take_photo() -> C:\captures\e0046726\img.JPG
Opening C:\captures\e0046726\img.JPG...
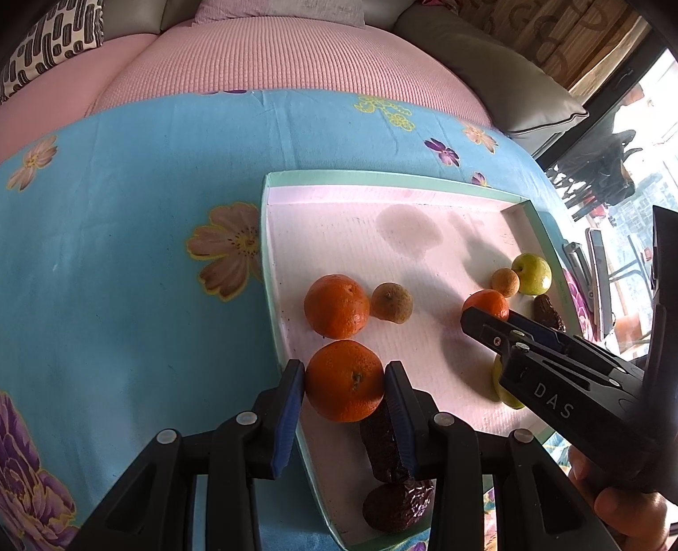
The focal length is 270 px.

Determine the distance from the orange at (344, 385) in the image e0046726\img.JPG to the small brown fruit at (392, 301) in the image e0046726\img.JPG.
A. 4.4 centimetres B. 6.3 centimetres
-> B
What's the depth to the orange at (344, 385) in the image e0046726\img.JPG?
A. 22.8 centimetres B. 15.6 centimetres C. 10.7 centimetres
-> C
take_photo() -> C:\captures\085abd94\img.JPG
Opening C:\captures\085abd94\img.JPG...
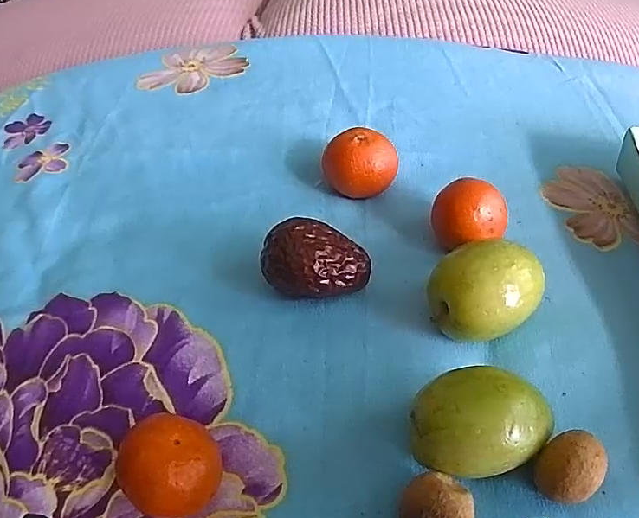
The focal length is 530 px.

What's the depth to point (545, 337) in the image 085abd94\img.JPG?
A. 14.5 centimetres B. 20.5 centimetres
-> B
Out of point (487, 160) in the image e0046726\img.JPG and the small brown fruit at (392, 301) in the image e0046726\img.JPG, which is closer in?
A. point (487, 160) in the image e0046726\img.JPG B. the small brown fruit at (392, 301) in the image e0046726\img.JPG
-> B
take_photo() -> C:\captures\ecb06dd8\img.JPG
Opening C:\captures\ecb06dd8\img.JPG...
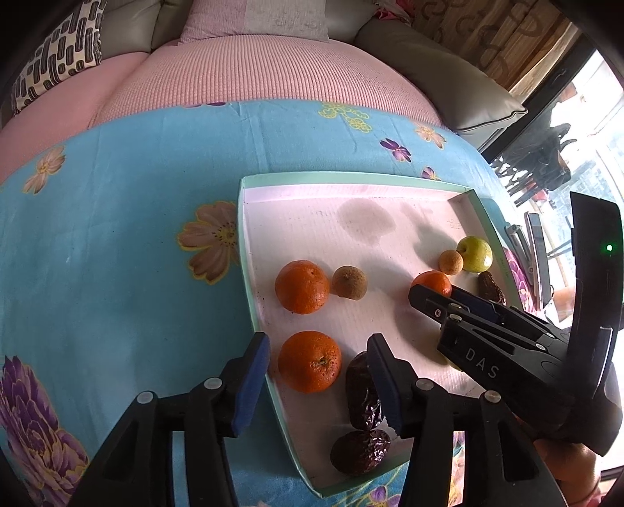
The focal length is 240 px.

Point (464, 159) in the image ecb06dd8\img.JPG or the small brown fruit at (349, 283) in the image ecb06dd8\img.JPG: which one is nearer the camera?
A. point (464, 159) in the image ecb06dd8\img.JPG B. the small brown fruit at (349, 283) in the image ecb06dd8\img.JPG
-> B
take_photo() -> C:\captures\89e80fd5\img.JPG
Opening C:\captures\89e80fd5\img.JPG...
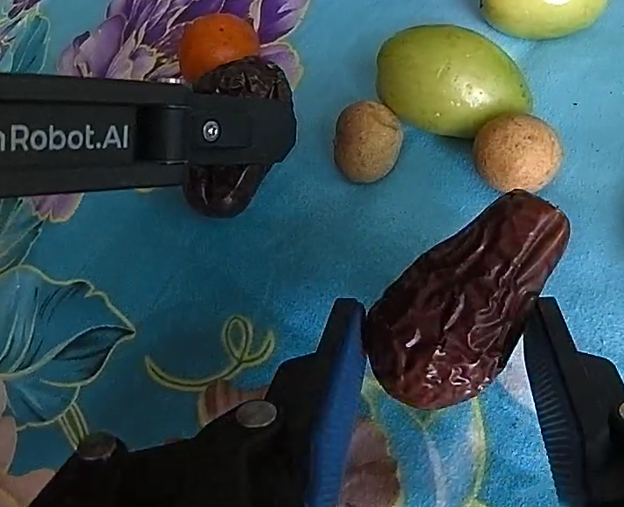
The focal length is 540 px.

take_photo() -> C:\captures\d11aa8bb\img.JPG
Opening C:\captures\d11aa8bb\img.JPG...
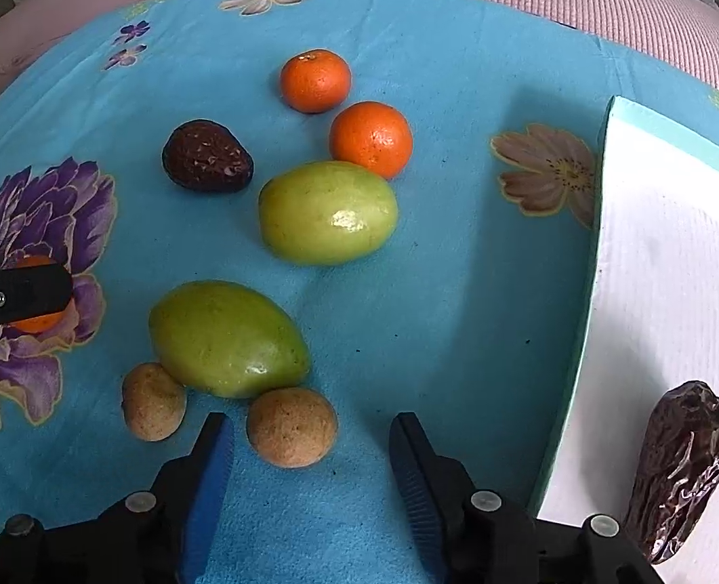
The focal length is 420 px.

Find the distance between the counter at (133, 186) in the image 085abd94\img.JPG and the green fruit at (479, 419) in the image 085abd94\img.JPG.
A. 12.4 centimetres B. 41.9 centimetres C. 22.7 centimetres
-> C
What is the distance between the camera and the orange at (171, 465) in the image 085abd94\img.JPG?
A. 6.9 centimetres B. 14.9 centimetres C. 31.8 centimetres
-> B
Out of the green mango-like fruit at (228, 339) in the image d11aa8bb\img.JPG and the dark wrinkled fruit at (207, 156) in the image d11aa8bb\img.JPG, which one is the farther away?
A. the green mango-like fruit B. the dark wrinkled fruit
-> B
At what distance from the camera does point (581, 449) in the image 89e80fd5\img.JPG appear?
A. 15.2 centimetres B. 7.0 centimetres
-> B
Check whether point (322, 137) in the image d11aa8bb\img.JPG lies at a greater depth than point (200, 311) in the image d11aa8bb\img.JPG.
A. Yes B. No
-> A
